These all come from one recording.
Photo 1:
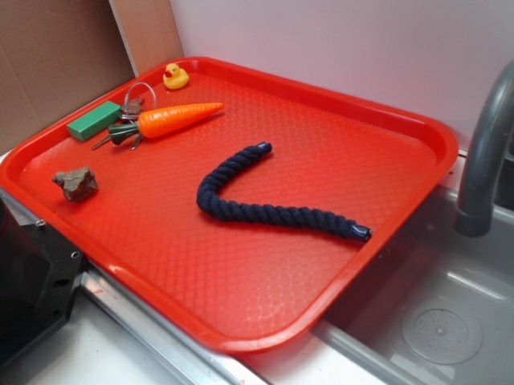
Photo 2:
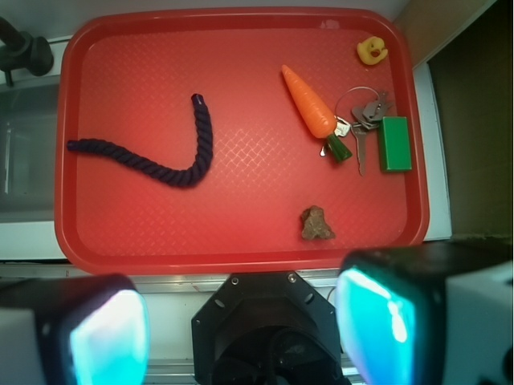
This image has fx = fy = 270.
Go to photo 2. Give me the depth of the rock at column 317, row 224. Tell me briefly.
Roughly 28.8 cm.
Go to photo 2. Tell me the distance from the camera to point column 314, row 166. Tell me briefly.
Depth: 30.9 cm.
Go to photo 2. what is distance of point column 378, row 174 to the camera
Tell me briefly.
Somewhere near 30.8 cm.
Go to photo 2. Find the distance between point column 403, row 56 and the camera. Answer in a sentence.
I'd say 30.6 cm.
